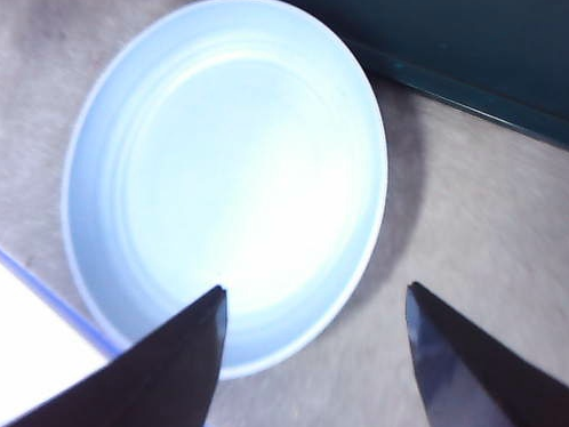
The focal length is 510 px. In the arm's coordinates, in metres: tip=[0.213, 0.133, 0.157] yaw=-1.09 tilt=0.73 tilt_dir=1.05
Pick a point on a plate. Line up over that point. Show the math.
Plate: at (225, 167)
Spot straight below the gripper: (438, 300)
Offset right in the picture ≈ -0.118 m
Offset up in the picture ≈ 0.073 m
Picture right, in the arm's axes = (cos(yaw), sin(yaw)) = (cos(-1.09), sin(-1.09)) = (0.462, -0.887)
Picture up, in the arm's axes = (-sin(yaw), cos(yaw)) = (0.887, 0.462)
Move = offset right · picture right + offset up · picture up = -0.118 · (0.462, -0.887) + 0.073 · (0.887, 0.462) = (0.010, 0.138) m
Target = tip + move = (0.213, 0.133) + (0.010, 0.138) = (0.223, 0.271) m
Distance to move = √(0.010² + 0.138²) = 0.138 m
Lined up already (within 0.02 m)? 0.138 ≥ 0.02, so no
